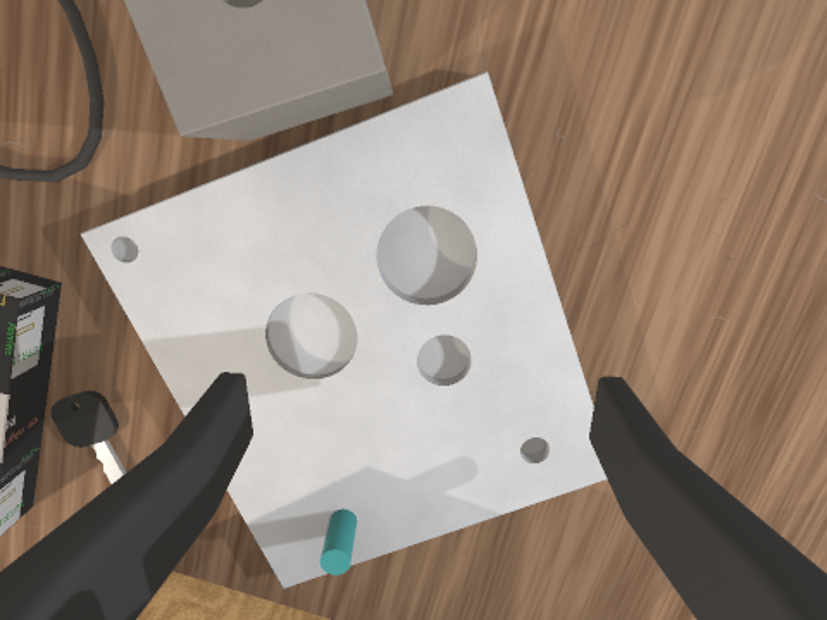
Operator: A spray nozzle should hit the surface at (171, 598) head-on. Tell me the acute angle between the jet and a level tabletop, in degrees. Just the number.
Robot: 0
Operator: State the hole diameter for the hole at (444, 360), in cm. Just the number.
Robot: 2.1
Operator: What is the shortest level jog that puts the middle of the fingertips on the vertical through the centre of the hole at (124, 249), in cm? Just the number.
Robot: 10.9
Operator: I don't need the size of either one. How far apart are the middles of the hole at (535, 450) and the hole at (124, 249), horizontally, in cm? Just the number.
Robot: 17.0
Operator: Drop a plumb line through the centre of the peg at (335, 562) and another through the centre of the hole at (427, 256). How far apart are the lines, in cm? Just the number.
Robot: 11.6
